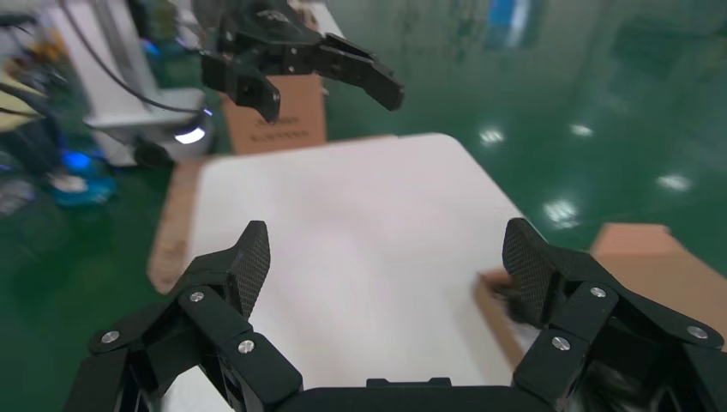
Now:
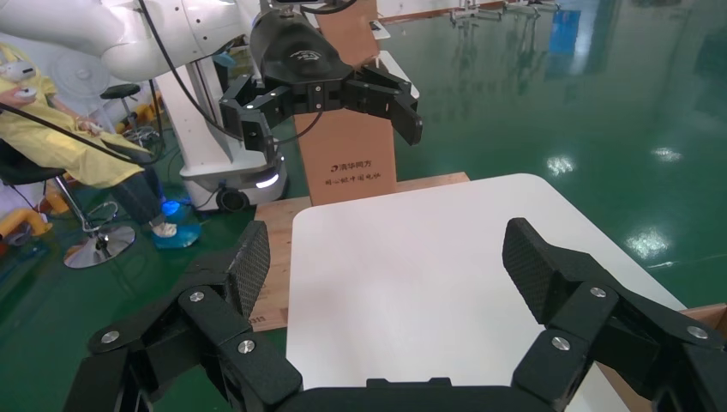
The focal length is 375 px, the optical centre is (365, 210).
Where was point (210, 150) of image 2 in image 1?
[122, 98]
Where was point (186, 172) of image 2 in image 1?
[94, 121]
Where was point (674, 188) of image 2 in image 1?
[583, 160]
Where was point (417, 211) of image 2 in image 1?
[335, 166]
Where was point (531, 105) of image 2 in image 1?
[466, 73]
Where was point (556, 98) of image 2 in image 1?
[490, 68]
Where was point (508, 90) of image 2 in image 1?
[446, 57]
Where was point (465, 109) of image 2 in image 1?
[403, 73]
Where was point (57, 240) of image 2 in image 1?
out of view
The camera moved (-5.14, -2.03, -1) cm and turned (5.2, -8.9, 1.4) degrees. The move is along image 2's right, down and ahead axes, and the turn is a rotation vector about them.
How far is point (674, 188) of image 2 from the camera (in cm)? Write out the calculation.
In image 1: (583, 160)
Lens distortion: small
With the camera's turn undone = (583, 160) rotated by (-5.2, 8.9, -1.4) degrees = (666, 184)
Parallax in x = 666 - 674 = -8 px, too small to triangulate
Depth by eye ≈ 184.9 cm
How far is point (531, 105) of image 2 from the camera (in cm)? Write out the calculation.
In image 1: (466, 73)
Lens distortion: small
With the camera's turn undone = (466, 73) rotated by (-5.2, 8.9, -1.4) degrees = (525, 101)
Parallax in x = 525 - 531 = -6 px, too small to triangulate
Depth by eye ≈ 275.2 cm
